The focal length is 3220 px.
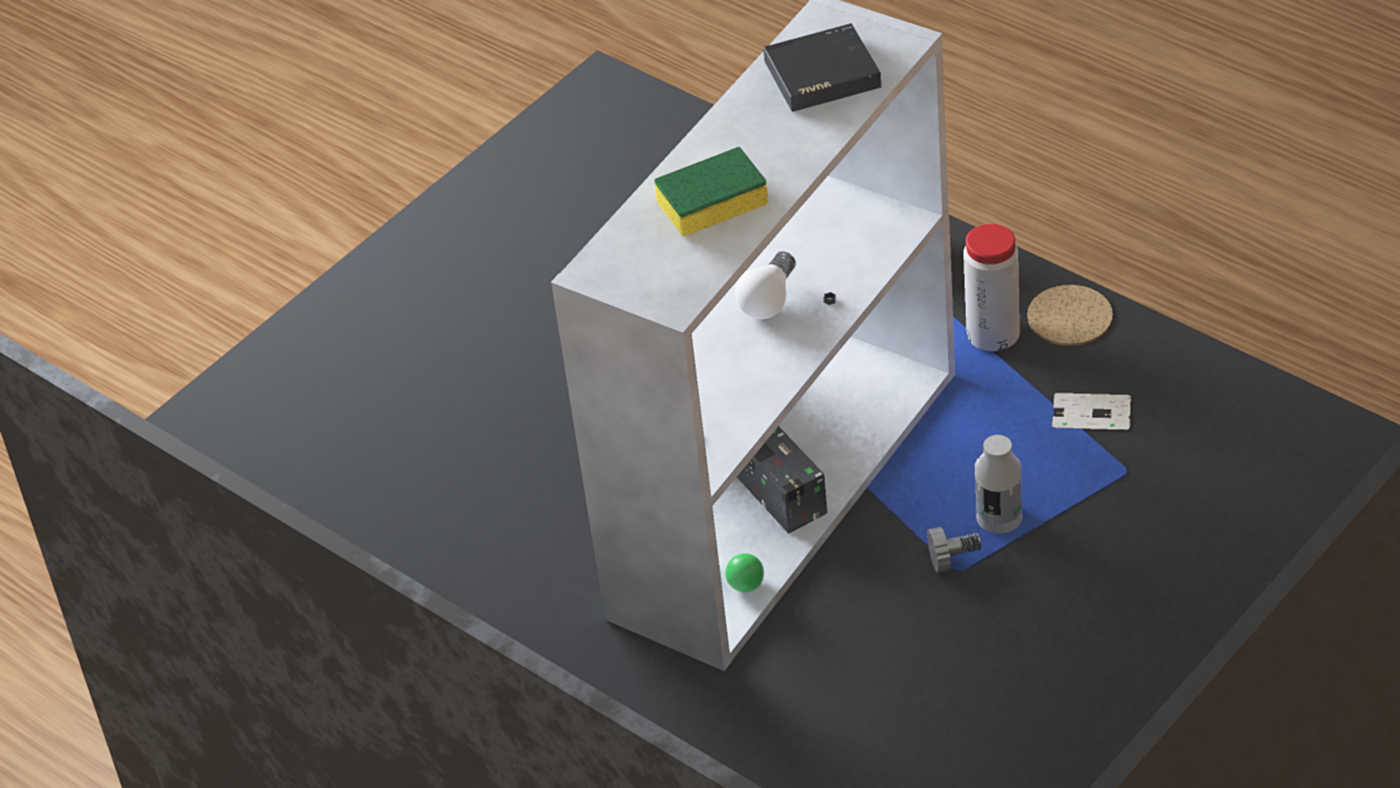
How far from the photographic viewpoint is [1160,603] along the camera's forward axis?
3450 mm

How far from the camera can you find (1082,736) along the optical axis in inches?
131.17

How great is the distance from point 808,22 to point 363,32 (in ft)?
6.545

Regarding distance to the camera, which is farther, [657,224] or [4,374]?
[4,374]

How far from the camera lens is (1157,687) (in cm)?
336.9

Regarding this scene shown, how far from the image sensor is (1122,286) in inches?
184.78

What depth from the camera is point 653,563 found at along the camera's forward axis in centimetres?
337.1

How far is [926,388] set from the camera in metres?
3.685

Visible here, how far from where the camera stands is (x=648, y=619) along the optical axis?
3448 mm

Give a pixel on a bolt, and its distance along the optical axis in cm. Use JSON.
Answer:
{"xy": [949, 547], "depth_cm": 348.7}

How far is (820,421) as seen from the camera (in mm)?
3662

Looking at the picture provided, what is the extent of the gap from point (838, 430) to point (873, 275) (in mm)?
249

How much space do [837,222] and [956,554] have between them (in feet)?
1.266

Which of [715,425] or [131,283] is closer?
[715,425]

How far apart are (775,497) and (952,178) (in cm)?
146.4

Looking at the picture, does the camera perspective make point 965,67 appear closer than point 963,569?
No

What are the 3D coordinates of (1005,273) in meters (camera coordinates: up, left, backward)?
(0.136, -0.346, -3.648)

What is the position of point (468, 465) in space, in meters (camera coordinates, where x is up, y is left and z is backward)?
(-0.082, 0.264, -3.682)

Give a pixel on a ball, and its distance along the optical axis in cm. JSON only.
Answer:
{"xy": [744, 572], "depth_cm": 345.9}
